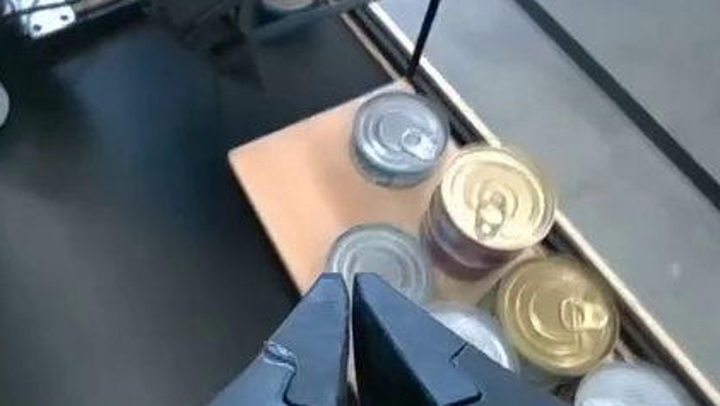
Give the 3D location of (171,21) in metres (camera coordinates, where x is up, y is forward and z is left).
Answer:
(0.124, 0.371, 0.129)

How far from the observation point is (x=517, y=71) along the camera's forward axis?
1751mm

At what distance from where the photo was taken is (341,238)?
44.1 cm

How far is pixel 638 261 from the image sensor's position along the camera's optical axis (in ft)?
4.949

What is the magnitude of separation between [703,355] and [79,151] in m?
1.474

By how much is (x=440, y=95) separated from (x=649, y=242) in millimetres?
1171

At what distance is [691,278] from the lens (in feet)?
4.942

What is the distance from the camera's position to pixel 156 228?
502 mm

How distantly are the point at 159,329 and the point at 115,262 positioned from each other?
3.00 inches

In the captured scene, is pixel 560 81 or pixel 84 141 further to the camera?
pixel 560 81

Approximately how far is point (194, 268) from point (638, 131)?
157.3 cm

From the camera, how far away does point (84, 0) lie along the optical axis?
59.6 cm

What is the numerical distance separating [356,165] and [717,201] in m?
1.502

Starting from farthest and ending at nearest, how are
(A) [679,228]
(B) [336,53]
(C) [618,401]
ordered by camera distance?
(A) [679,228] > (B) [336,53] > (C) [618,401]

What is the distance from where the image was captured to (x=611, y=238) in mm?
1529

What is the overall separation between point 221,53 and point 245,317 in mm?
221

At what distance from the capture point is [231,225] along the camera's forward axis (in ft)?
1.688

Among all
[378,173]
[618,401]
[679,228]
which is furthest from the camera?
[679,228]

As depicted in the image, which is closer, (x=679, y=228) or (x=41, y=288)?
(x=41, y=288)

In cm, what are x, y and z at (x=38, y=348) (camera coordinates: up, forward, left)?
(-12.1, 43.8, 26.9)

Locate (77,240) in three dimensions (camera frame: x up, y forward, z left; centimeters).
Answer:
(-3.4, 48.6, 25.8)

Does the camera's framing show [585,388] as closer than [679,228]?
Yes

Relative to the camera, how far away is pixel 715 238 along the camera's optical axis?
157.6 cm
